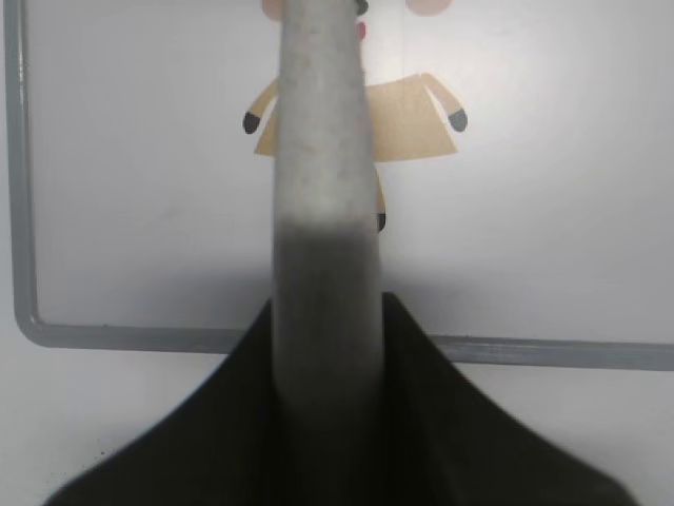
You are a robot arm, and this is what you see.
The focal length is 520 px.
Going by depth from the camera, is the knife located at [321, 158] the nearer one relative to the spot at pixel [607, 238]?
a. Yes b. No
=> a
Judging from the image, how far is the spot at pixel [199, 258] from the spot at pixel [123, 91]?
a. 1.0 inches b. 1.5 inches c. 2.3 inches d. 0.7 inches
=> c
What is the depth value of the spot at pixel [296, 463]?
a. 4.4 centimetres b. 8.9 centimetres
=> b
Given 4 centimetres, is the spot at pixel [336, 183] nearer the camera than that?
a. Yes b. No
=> b
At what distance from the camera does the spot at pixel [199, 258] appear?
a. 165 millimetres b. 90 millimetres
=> a
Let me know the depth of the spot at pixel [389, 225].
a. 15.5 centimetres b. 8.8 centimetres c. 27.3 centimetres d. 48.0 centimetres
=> a
